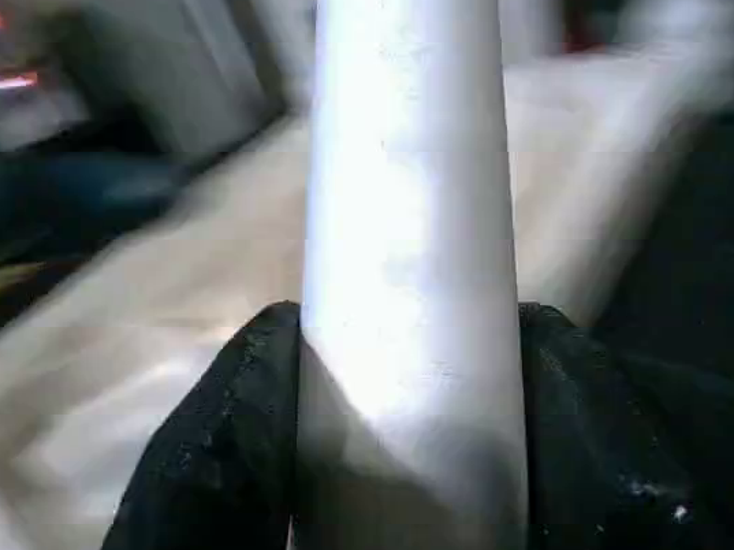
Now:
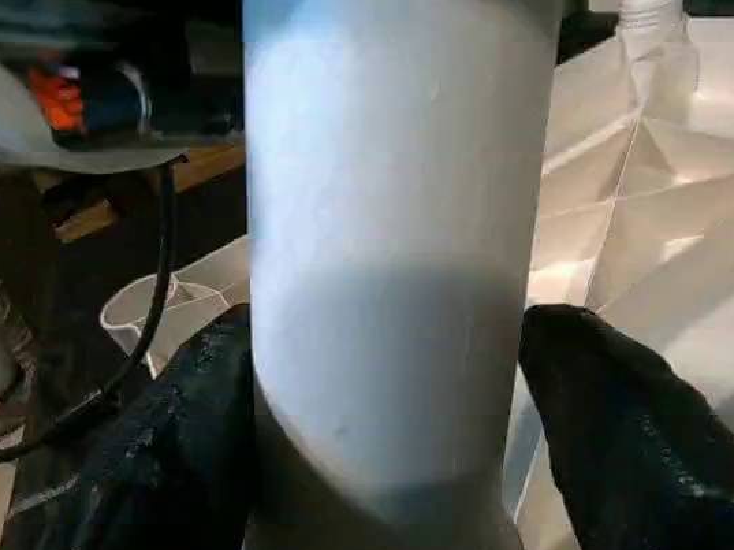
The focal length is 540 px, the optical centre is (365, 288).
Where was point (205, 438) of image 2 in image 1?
on the gripper
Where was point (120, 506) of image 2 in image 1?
on the gripper
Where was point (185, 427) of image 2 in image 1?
on the gripper
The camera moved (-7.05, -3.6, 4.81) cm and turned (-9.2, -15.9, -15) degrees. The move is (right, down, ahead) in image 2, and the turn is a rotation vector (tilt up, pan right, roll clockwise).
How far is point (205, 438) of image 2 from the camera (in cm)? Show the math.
Match in image 1: it moves with the camera, so can't triangulate
Depth by eye ≈ 6.9 cm
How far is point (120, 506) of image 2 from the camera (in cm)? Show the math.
Match in image 1: it moves with the camera, so can't triangulate
Depth by eye ≈ 5.7 cm
